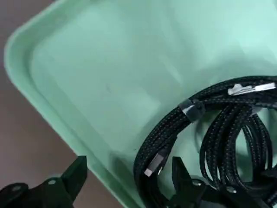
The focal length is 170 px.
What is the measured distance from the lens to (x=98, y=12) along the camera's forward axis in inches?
6.16

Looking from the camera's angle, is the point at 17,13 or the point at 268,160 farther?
the point at 268,160

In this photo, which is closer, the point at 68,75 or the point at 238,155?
the point at 68,75

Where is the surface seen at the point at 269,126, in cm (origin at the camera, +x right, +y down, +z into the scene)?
(15.4, 2.4, 19.6)

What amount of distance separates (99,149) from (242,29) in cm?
20.0

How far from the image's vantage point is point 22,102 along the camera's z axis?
0.546ft

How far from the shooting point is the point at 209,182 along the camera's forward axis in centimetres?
17.8

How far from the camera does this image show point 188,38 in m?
0.172

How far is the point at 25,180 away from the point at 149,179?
13.5cm

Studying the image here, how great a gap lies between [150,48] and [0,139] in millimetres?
179

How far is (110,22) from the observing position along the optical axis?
0.160 meters

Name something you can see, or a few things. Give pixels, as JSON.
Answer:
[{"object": "cables", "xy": [225, 130]}]

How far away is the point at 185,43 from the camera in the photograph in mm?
172

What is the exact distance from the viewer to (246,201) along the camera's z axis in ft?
0.274

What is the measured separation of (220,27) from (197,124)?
4.18 inches

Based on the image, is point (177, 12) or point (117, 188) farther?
point (117, 188)

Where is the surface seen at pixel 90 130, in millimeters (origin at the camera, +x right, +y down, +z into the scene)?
(-52, 26, 179)

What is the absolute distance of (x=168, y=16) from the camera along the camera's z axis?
0.541 ft
